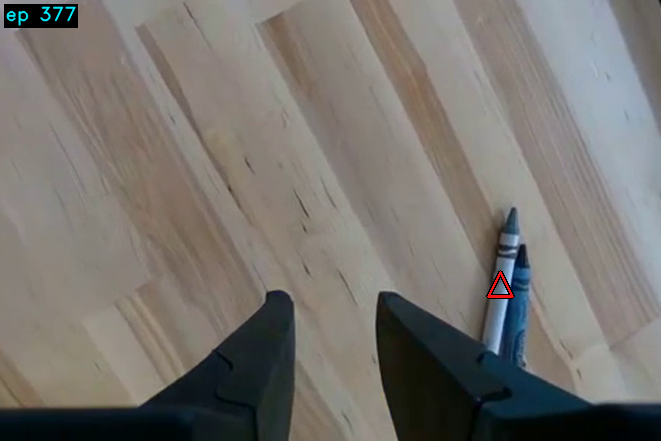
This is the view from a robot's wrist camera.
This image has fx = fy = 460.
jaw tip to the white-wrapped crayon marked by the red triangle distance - 0.147 meters
